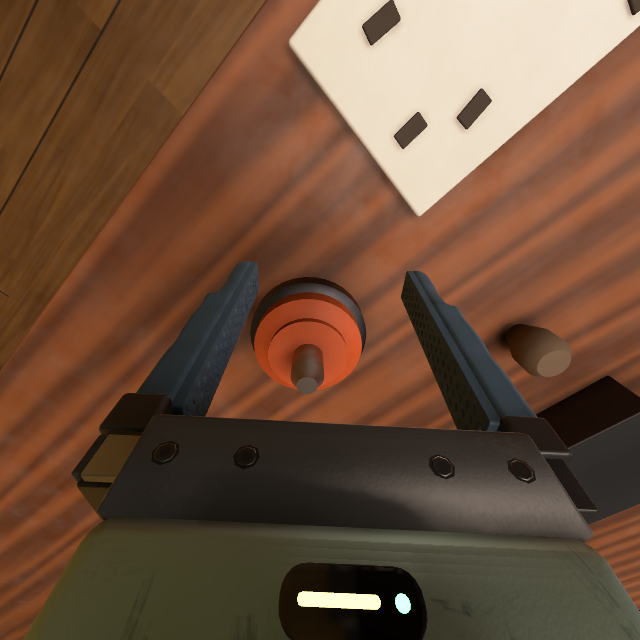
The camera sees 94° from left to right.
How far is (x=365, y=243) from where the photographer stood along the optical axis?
0.849ft

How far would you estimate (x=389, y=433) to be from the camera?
0.203ft

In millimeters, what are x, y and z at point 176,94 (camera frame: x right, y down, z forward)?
(-380, -598, 787)

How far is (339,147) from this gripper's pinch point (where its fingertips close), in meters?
0.124

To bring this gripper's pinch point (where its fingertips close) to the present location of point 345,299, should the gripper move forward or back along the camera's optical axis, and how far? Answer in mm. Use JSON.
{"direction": "forward", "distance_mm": 97}

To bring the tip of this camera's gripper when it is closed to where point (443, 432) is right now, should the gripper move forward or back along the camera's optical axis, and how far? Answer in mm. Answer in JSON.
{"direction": "back", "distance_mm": 104}

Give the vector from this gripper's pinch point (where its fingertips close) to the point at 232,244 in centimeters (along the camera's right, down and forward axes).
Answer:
(-8.2, -4.3, 9.0)

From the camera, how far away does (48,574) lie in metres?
0.504

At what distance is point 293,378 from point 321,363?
25 mm

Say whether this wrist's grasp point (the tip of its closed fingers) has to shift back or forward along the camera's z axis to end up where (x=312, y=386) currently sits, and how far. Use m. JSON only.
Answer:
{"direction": "forward", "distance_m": 0.054}

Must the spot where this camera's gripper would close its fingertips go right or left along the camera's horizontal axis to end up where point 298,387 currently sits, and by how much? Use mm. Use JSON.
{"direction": "left", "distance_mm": 22}

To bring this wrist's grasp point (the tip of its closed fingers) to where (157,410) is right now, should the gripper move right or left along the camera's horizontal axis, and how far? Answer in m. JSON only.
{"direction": "left", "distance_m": 0.046}

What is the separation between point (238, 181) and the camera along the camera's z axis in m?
0.235

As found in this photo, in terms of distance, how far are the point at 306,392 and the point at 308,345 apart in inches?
1.59

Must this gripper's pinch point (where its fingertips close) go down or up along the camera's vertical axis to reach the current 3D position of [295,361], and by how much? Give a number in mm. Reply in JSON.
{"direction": "down", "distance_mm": 55}

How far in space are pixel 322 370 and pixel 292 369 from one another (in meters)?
0.023

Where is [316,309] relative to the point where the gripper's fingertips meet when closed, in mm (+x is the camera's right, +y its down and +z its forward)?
(-9, 14, 78)

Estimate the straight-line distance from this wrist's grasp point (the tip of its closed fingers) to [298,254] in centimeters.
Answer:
10.5

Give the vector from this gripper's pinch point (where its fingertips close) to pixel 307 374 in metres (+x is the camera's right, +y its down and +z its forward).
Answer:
(-0.015, 0.063, 0.053)

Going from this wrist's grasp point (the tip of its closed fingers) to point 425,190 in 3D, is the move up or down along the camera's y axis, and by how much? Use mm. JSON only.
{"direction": "up", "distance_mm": 79}
